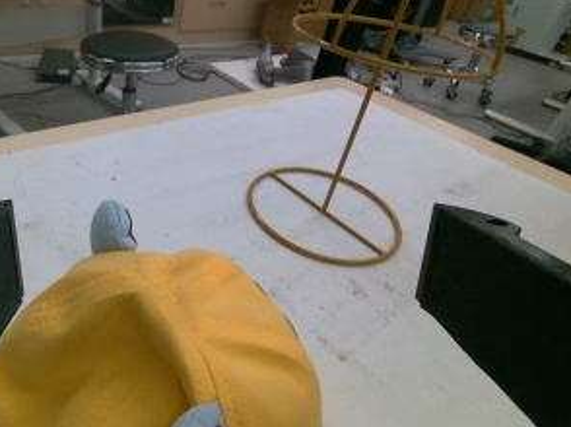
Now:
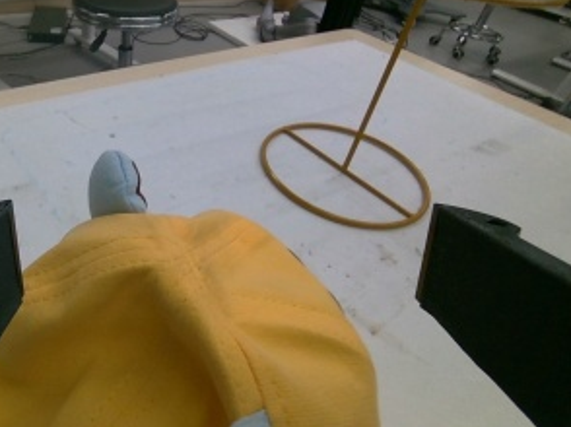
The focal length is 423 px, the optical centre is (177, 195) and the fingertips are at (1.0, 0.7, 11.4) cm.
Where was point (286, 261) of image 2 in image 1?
[251, 291]
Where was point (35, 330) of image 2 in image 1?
[46, 344]
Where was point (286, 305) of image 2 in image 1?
[244, 326]
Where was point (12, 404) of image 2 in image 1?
[26, 405]
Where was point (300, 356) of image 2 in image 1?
[251, 364]
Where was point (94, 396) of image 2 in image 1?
[90, 397]
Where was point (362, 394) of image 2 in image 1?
[302, 398]
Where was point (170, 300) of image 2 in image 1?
[149, 318]
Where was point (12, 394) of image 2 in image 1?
[26, 397]
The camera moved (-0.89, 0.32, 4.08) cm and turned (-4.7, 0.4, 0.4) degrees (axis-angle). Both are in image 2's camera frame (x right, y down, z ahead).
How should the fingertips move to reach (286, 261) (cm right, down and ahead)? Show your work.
Match in image 1: (251, 291)
Lens distortion: small
Without the rotation = (251, 291) rotated by (4.7, -0.4, -0.4) degrees = (247, 255)
Disparity in x = 247 - 286 = -39 px
Pixels from centre = 247 - 177 = 70 px
Depth = (focal length × move right - pixels from centre × move ahead) / disparity = (423 × (-0.89) - 70 × 4.08) / (-39) = (-376.47 - 285.6) / (-39) = -662.07 / (-39) = 17.0 cm
Right of the camera = (x - centre x) × depth / focal length = (286 - 177) × 17.0 / 423 = 4.4 cm
Down from the camera = (y - centre y) × depth / focal length = (261 - 195) × 17.0 / 423 = 2.7 cm
Offset = (right, down, depth) - fingertips = (4.4, 2.7, 17.0) - (1.0, 0.7, 11.4) = (3.4, 2.0, 5.6) cm
Between the fingers? no
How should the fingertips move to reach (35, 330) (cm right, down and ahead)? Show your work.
Match in image 1: (46, 344)
Lens distortion: small
Without the rotation = (46, 344) rotated by (4.7, -0.4, -0.4) degrees = (47, 307)
Disparity in y = 307 - 330 = -23 px
Pixels from centre = 307 - 195 = 112 px
Depth = (focal length × move down - pixels from centre × move ahead) / disparity = (423 × 0.32 - 112 × 4.08) / (-23) = (135.36 - 456.96) / (-23) = -321.6 / (-23) = 14.0 cm
Right of the camera = (x - centre x) × depth / focal length = (35 - 177) × 14.0 / 423 = -4.7 cm
Down from the camera = (y - centre y) × depth / focal length = (330 - 195) × 14.0 / 423 = 4.5 cm
Offset = (right, down, depth) - fingertips = (-4.7, 4.5, 14.0) - (1.0, 0.7, 11.4) = (-5.7, 3.8, 2.6) cm
Between the fingers? no
